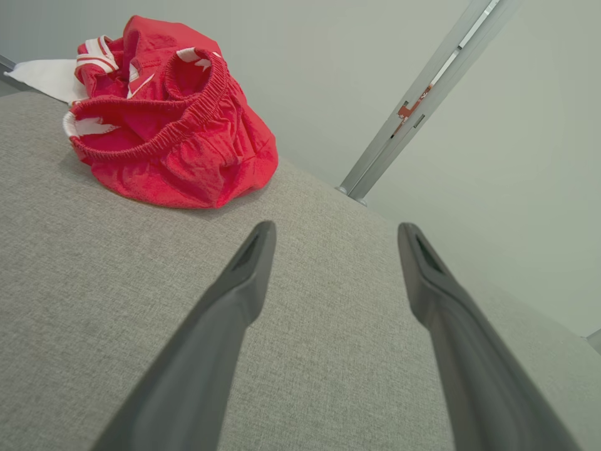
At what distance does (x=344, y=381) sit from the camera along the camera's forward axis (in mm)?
234

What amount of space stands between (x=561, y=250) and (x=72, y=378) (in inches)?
41.38

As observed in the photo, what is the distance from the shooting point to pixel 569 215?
72.7 cm

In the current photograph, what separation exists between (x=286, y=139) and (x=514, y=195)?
59.4 cm

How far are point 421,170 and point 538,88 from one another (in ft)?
0.970

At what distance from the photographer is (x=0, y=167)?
0.760ft

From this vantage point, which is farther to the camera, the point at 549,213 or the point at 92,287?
the point at 549,213

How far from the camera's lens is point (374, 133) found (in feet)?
2.322

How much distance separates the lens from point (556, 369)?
40.8 cm

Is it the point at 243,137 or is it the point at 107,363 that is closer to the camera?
the point at 107,363

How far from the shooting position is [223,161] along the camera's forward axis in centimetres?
25.8

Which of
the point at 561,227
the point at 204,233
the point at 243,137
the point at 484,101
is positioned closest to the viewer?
the point at 204,233

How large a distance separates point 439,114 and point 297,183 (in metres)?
0.443

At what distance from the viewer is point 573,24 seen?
51.8cm

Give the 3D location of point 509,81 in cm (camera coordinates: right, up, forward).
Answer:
(44.5, 30.8, 59.5)

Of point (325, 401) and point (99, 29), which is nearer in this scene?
point (325, 401)

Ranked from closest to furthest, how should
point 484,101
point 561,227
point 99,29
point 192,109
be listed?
point 192,109 < point 484,101 < point 99,29 < point 561,227

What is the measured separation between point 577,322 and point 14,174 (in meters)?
1.360

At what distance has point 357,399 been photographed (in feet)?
0.750

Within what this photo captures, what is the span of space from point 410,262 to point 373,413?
19.1 cm

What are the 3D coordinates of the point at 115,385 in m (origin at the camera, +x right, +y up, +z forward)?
(-0.100, -0.087, 0.173)

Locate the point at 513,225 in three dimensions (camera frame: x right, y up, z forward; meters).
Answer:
(0.571, 0.000, 0.769)

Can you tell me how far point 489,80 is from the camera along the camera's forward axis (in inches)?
23.67
